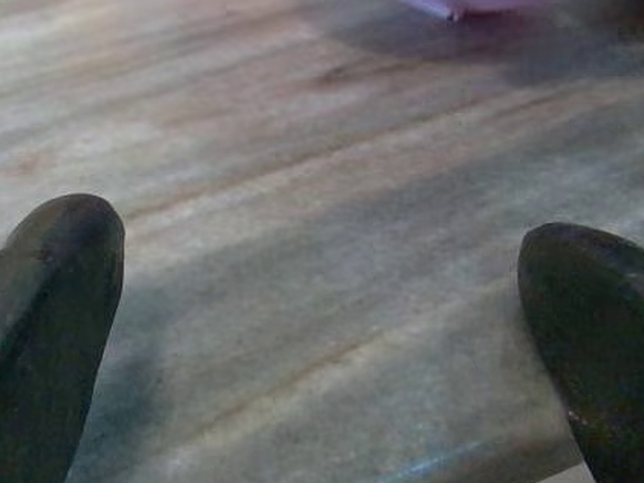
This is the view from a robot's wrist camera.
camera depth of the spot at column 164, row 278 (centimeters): 12
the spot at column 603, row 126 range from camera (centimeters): 15
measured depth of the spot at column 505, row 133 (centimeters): 15
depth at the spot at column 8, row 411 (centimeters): 6
